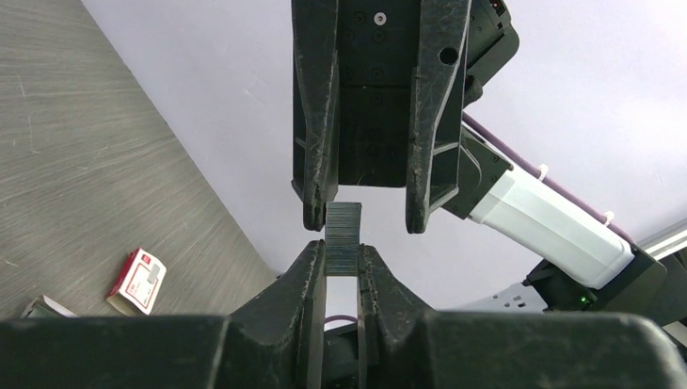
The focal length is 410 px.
The z-distance from the camera to point 273,80 is 65.8 cm.
Looking through the camera, point 45,230 is about 33.8 cm away.
Point 184,305 is at a depth of 44.8 cm.
Of point 67,201 and point 627,110, the one farther from the camera is point 627,110.
Point 124,238 is at a depth of 41.9 cm.
Relative to the camera, point 588,303 sits at a depth of 40.0 cm.
